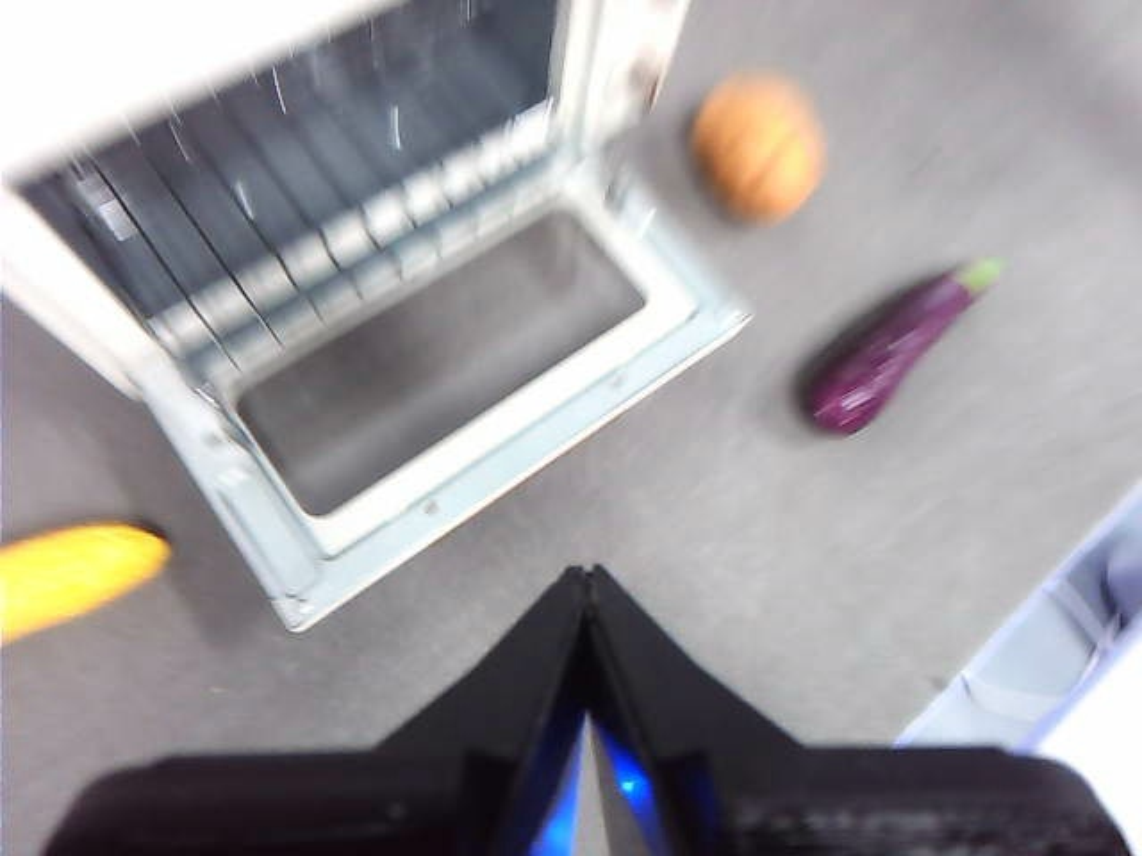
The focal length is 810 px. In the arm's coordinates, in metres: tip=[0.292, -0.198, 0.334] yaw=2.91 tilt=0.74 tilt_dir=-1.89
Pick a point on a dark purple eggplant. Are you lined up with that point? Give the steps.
Dark purple eggplant: pixel (893, 345)
Going straight down, the gripper lands at: (537, 713)
Gap right in the image ≈ 0.206 m
Gap up in the image ≈ 0.205 m
Image right, in the arm's axes = (cos(yaw), sin(yaw)) = (cos(2.91), sin(2.91)) = (-0.973, 0.230)
Image up, in the arm's axes = (-sin(yaw), cos(yaw)) = (-0.230, -0.973)
Move = gap right × image right + gap up × image up = 0.206 × (-0.973, 0.230) + 0.205 × (-0.230, -0.973) = (-0.248, -0.152) m
New position = tip + move = (0.292, -0.198) + (-0.248, -0.152) = (0.044, -0.350) m
Distance to move = √((-0.248)² + (-0.152)²) = 0.291 m
Lined up (within 0.02 m)? 0.291 ≥ 0.02, so no
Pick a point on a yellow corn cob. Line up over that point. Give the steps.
Yellow corn cob: pixel (72, 575)
Going straight down, the gripper lands at: (537, 713)
Gap right in the image ≈ -0.226 m
Gap up in the image ≈ 0.062 m
Image right, in the arm's axes = (cos(yaw), sin(yaw)) = (cos(2.91), sin(2.91)) = (-0.973, 0.230)
Image up, in the arm's axes = (-sin(yaw), cos(yaw)) = (-0.230, -0.973)
Move = gap right × image right + gap up × image up = -0.226 × (-0.973, 0.230) + 0.062 × (-0.230, -0.973) = (0.206, -0.112) m
New position = tip + move = (0.292, -0.198) + (0.206, -0.112) = (0.498, -0.310) m
Distance to move = √(0.206² + (-0.112)²) = 0.234 m
Already lined up (within 0.02 m)? 0.234 ≥ 0.02, so no
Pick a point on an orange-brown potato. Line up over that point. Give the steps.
Orange-brown potato: pixel (759, 147)
Going straight down, the gripper lands at: (537, 713)
Gap right in the image ≈ 0.125 m
Gap up in the image ≈ 0.317 m
Image right, in the arm's axes = (cos(yaw), sin(yaw)) = (cos(2.91), sin(2.91)) = (-0.973, 0.230)
Image up, in the arm's axes = (-sin(yaw), cos(yaw)) = (-0.230, -0.973)
Move = gap right × image right + gap up × image up = 0.125 × (-0.973, 0.230) + 0.317 × (-0.230, -0.973) = (-0.195, -0.280) m
New position = tip + move = (0.292, -0.198) + (-0.195, -0.280) = (0.097, -0.478) m
Distance to move = √((-0.195)² + (-0.280)²) = 0.341 m
Already lined up (within 0.02 m)? 0.341 ≥ 0.02, so no
